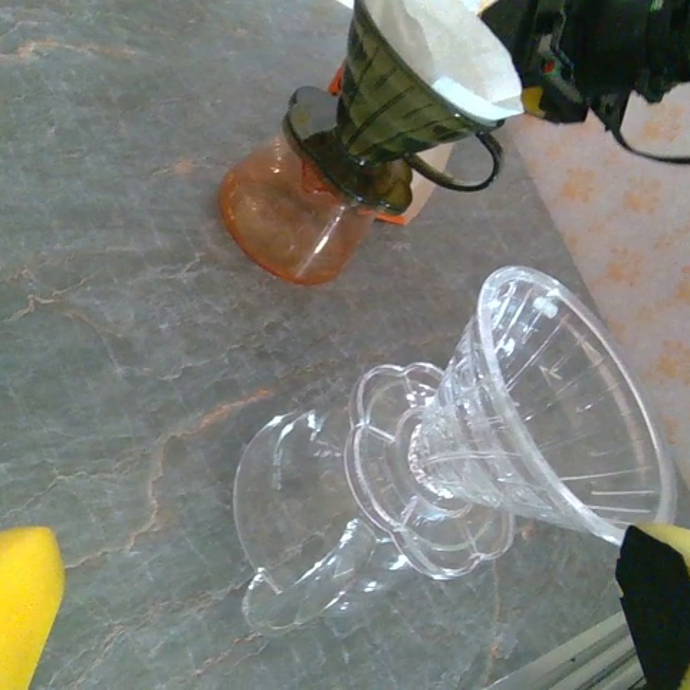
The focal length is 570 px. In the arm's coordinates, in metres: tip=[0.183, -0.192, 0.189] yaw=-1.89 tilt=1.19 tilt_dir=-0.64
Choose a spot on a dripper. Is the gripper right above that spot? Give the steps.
Dripper: at (410, 477)
Going straight down, the gripper lands at: (48, 662)
Error right in the picture ≈ 0.099 m
Error up in the picture ≈ 0.065 m
Picture right, in the arm's axes = (cos(yaw), sin(yaw)) = (cos(-1.89), sin(-1.89)) = (-0.314, -0.949)
Picture up, in the arm's axes = (-sin(yaw), cos(yaw)) = (0.949, -0.314)
Move = error right × picture right + error up × picture up = 0.099 × (-0.314, -0.949) + 0.065 × (0.949, -0.314) = (0.031, -0.114) m
Target = tip + move = (0.183, -0.192) + (0.031, -0.114) = (0.214, -0.306) m
Length of the move = √(0.031² + (-0.114)²) = 0.118 m
Lined up (within 0.02 m)? 0.118 ≥ 0.02, so no
